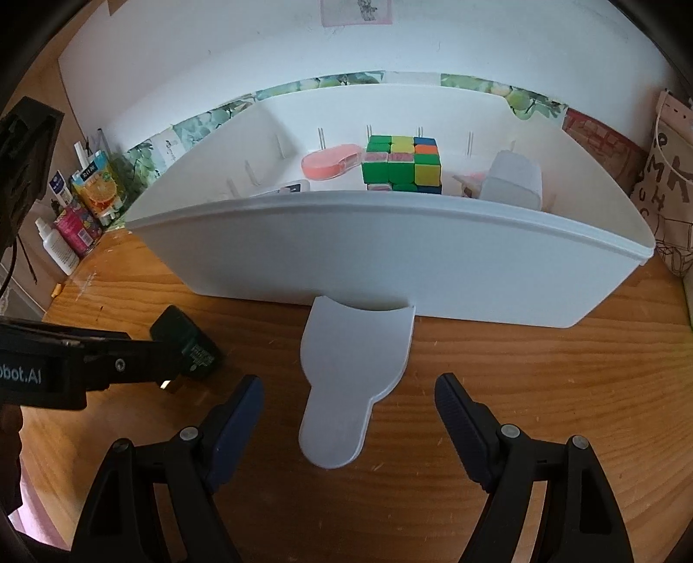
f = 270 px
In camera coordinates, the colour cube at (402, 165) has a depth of 6.3in.
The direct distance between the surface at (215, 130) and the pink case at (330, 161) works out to 4.9in.
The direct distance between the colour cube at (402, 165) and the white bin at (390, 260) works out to 3.5in.
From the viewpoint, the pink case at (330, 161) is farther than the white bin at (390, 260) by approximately 5.3in.
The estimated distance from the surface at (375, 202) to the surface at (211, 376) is 5.6in.
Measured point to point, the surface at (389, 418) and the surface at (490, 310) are 3.1in apart.
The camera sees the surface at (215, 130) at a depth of 7.4in.
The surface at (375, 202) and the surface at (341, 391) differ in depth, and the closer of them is the surface at (375, 202).
